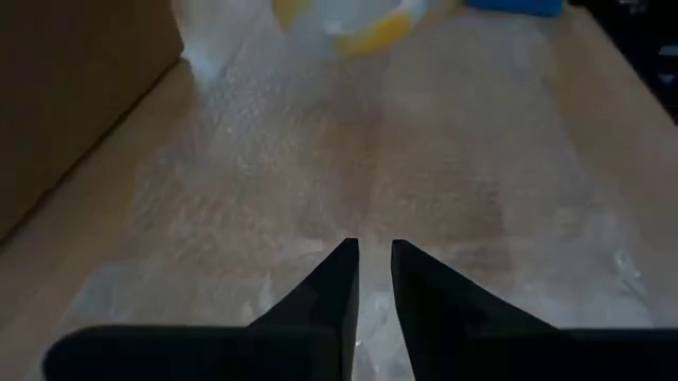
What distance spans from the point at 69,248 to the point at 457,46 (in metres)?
0.392

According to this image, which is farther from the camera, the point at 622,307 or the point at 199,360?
the point at 622,307

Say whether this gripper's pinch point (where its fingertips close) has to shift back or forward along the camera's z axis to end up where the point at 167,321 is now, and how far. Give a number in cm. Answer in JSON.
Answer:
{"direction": "forward", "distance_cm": 5.9}

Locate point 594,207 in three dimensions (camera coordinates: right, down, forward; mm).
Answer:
(171, 9, 229)

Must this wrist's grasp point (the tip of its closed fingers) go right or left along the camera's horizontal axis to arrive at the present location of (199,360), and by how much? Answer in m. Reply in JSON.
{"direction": "left", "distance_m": 0.024}

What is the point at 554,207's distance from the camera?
0.230 m

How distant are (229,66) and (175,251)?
0.703ft

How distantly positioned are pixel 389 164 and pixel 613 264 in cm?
15.2

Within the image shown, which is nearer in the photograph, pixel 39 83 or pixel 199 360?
pixel 199 360

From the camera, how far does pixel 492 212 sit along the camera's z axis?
0.747 feet

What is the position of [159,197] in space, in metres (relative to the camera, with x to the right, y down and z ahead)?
(-0.119, 0.002, 0.222)

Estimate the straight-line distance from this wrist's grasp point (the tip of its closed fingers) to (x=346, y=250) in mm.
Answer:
17

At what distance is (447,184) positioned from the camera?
0.243m

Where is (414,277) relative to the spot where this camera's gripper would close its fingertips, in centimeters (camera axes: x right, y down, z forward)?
(0.7, 0.1, -2.9)

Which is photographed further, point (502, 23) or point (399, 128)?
point (502, 23)

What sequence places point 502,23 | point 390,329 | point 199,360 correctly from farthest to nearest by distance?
point 502,23 > point 390,329 > point 199,360

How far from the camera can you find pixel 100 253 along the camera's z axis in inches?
7.56

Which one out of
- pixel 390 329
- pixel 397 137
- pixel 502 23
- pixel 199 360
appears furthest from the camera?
pixel 502 23

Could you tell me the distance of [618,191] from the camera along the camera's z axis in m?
0.238

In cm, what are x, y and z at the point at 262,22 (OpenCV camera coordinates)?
(-9.6, -20.7, 41.1)

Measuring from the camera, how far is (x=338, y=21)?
0.233 m

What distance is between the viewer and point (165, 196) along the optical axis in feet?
0.732

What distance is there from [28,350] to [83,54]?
0.598 feet

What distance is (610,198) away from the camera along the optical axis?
0.234 m

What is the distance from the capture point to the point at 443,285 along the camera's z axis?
2.86 inches

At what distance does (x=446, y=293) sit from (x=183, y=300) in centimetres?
15.3

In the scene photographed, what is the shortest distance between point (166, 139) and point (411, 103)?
206 mm
